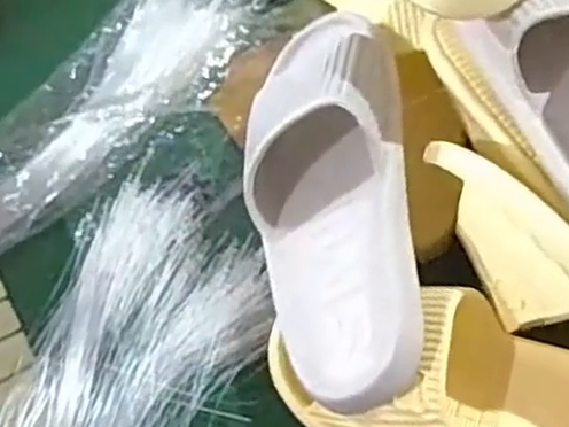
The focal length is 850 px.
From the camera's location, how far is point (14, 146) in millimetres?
689

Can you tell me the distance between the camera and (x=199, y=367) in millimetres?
550

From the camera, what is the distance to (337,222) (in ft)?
1.758

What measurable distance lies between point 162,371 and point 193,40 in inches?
11.70

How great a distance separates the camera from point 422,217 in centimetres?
58.3

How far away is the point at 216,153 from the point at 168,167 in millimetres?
39

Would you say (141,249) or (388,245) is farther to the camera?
(141,249)

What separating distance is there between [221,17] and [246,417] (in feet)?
1.168

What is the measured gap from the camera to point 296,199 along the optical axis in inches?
22.25

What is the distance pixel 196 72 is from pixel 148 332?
23.7cm

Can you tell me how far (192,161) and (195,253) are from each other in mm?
90

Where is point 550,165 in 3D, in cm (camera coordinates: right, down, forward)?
(15.8, -2.9, 50.3)

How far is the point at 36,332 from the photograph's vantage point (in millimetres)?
592

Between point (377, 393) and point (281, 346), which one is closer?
point (377, 393)

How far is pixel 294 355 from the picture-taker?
51.2cm

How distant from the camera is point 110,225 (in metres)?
0.637

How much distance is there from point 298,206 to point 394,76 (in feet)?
0.348

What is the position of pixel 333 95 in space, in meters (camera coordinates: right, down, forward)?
(0.029, -0.070, 0.509)

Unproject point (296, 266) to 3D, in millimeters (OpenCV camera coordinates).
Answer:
(8, 34, 542)

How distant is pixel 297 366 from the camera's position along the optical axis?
50.5cm

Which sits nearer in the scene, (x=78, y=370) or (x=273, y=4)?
(x=78, y=370)

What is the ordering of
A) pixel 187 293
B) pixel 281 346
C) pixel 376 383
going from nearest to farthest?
pixel 376 383
pixel 281 346
pixel 187 293

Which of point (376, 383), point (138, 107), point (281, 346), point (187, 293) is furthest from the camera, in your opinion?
point (138, 107)
